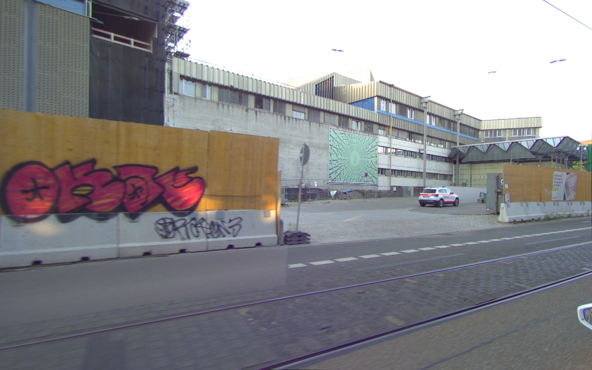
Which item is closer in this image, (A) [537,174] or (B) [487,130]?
(A) [537,174]

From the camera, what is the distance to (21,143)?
6.05 metres

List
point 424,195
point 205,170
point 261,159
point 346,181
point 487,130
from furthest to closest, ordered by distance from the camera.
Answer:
point 487,130, point 346,181, point 424,195, point 261,159, point 205,170

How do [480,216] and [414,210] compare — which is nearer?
[480,216]

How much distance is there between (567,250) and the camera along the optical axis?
7784 millimetres

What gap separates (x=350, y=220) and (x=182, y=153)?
8.60 metres

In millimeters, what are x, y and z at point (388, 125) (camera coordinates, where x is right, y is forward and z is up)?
(13024, 44114, 8626)

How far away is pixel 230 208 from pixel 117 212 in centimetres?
265

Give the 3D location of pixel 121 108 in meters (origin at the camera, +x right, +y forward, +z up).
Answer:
(-13.19, 22.60, 5.64)

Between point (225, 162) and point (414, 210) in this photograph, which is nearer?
point (225, 162)

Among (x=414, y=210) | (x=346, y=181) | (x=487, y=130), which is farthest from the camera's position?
(x=487, y=130)

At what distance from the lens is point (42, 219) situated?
6.30 m

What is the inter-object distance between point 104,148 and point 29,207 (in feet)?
5.84

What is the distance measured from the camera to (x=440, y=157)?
55.0 metres

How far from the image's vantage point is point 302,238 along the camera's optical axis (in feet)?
30.3

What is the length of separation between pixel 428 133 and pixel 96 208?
52575 mm

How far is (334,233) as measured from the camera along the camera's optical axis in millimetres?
10875

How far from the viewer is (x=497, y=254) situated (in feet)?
23.7

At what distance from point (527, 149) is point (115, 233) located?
56.1 meters

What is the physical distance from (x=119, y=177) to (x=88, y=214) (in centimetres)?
99

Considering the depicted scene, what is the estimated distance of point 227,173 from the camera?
8145mm

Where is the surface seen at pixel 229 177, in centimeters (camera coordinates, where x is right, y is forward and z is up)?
(-187, 819, 24)

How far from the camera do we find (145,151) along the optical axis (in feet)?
23.4
